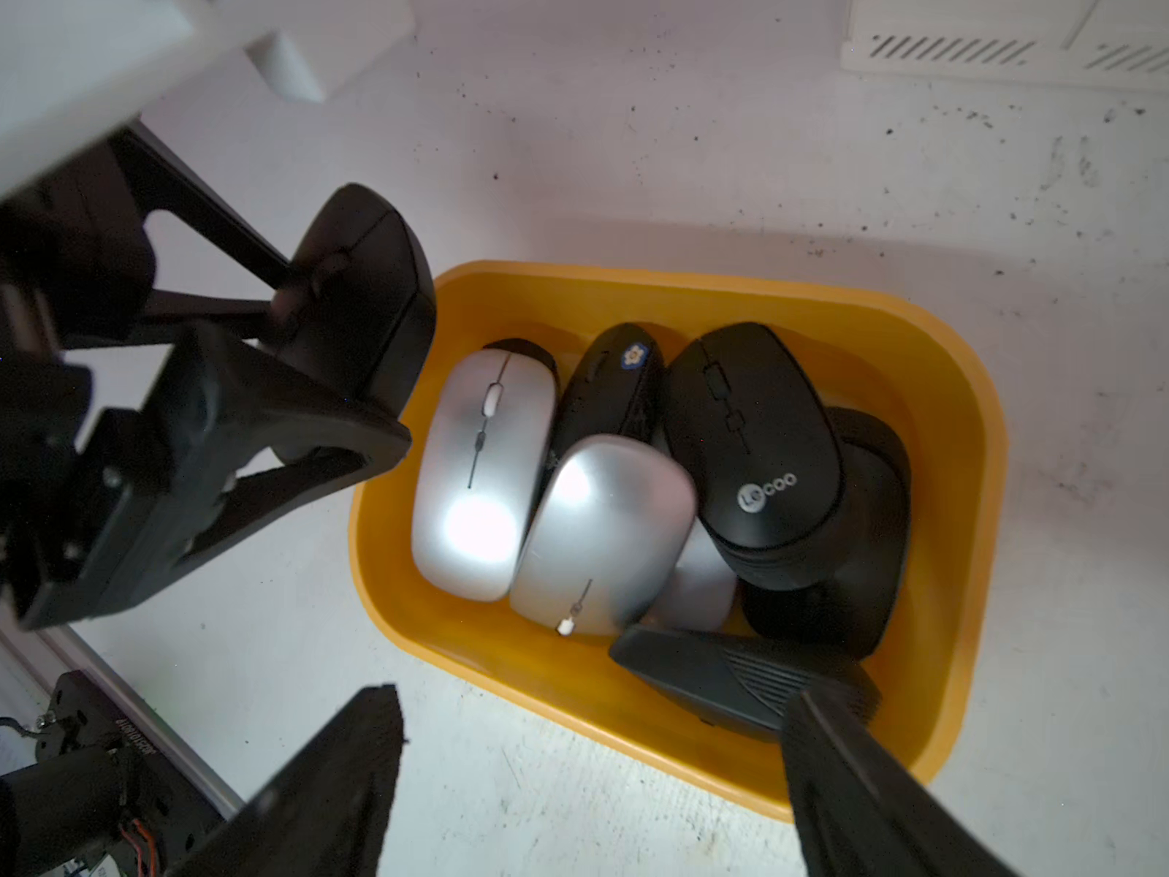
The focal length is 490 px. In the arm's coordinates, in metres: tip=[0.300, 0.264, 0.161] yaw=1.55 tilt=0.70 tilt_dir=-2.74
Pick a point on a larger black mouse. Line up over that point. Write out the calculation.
Larger black mouse: at (753, 443)
Where the gripper would land: (703, 611)
Error right in the image ≈ 0.026 m
Error up in the image ≈ 0.063 m
Image right, in the arm's axes = (cos(yaw), sin(yaw)) = (cos(1.55), sin(1.55)) = (0.021, 1.000)
Image up, in the arm's axes = (-sin(yaw), cos(yaw)) = (-1.000, 0.021)
Move = error right × image right + error up × image up = 0.026 × (0.021, 1.000) + 0.063 × (-1.000, 0.021) = (-0.062, 0.027) m
Goal = tip + move = (0.300, 0.264) + (-0.062, 0.027) = (0.238, 0.291) m
Distance to move = √((-0.062)² + 0.027²) = 0.068 m
Lined up already (within 0.02 m)? 0.068 ≥ 0.02, so no
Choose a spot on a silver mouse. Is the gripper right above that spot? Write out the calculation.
Silver mouse: at (486, 443)
Where the gripper would land: (703, 611)
Error right in the image ≈ -0.089 m
Error up in the image ≈ 0.068 m
Image right, in the arm's axes = (cos(yaw), sin(yaw)) = (cos(1.55), sin(1.55)) = (0.021, 1.000)
Image up, in the arm's axes = (-sin(yaw), cos(yaw)) = (-1.000, 0.021)
Move = error right × image right + error up × image up = -0.089 × (0.021, 1.000) + 0.068 × (-1.000, 0.021) = (-0.070, -0.088) m
Goal = tip + move = (0.300, 0.264) + (-0.070, -0.088) = (0.230, 0.176) m
Distance to move = √((-0.070)² + (-0.088)²) = 0.112 m
Lined up (within 0.02 m)? 0.112 ≥ 0.02, so no
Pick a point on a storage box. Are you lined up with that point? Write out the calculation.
Storage box: at (885, 360)
Where the gripper would land: (703, 611)
Error right in the image ≈ 0.074 m
Error up in the image ≈ 0.093 m
Image right, in the arm's axes = (cos(yaw), sin(yaw)) = (cos(1.55), sin(1.55)) = (0.021, 1.000)
Image up, in the arm's axes = (-sin(yaw), cos(yaw)) = (-1.000, 0.021)
Move = error right × image right + error up × image up = 0.074 × (0.021, 1.000) + 0.093 × (-1.000, 0.021) = (-0.091, 0.076) m
Goal = tip + move = (0.300, 0.264) + (-0.091, 0.076) = (0.209, 0.340) m
Distance to move = √((-0.091)² + 0.076²) = 0.119 m
Lined up (within 0.02 m)? 0.119 ≥ 0.02, so no
